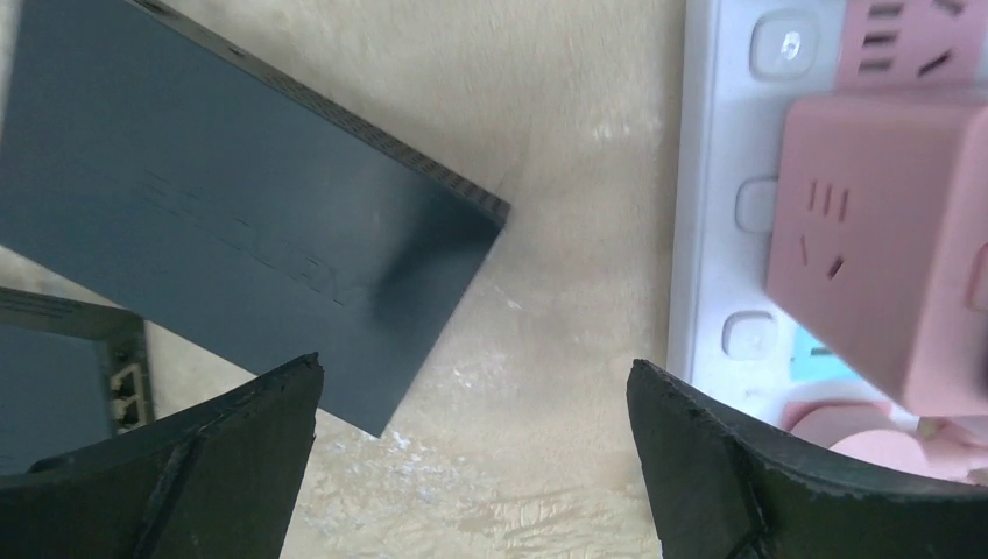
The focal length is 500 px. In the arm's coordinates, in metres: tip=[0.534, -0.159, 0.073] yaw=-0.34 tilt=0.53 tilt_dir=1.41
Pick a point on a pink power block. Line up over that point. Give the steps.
Pink power block: at (880, 233)
Spot straight below the gripper: (493, 306)
Offset right in the picture ≈ 0.086 m
Offset up in the picture ≈ 0.048 m
Picture right, in the arm's axes = (cos(yaw), sin(yaw)) = (cos(-0.34), sin(-0.34)) = (0.943, -0.333)
Picture up, in the arm's axes = (-sin(yaw), cos(yaw)) = (0.333, 0.943)
Move = offset right × picture right + offset up × picture up = 0.086 × (0.943, -0.333) + 0.048 × (0.333, 0.943) = (0.097, 0.017) m
Target = tip + move = (0.534, -0.159) + (0.097, 0.017) = (0.631, -0.142) m
Distance to move = √(0.097² + 0.017²) = 0.098 m
Lined up before moving (within 0.02 m)? 0.098 ≥ 0.02, so no
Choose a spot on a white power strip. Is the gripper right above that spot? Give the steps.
White power strip: at (763, 43)
Spot straight below the gripper: (493, 306)
Offset right in the picture ≈ 0.074 m
Offset up in the picture ≈ 0.089 m
Picture right, in the arm's axes = (cos(yaw), sin(yaw)) = (cos(-0.34), sin(-0.34)) = (0.943, -0.333)
Picture up, in the arm's axes = (-sin(yaw), cos(yaw)) = (0.333, 0.943)
Move = offset right × picture right + offset up × picture up = 0.074 × (0.943, -0.333) + 0.089 × (0.333, 0.943) = (0.099, 0.059) m
Target = tip + move = (0.534, -0.159) + (0.099, 0.059) = (0.633, -0.100) m
Distance to move = √(0.099² + 0.059²) = 0.115 m
Lined up (within 0.02 m)? 0.115 ≥ 0.02, so no
